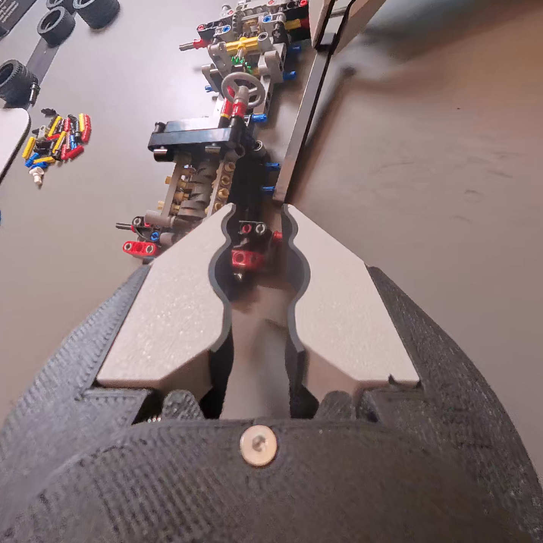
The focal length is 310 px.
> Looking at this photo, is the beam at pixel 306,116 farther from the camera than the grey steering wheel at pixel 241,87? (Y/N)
Y
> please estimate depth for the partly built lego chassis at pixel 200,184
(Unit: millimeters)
about 162 millimeters
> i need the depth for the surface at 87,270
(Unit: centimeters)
about 21.8 centimeters
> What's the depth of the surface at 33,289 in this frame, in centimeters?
about 22.9 centimeters
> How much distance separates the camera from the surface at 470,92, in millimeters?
about 164 millimeters
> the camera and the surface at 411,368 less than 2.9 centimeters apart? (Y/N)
N
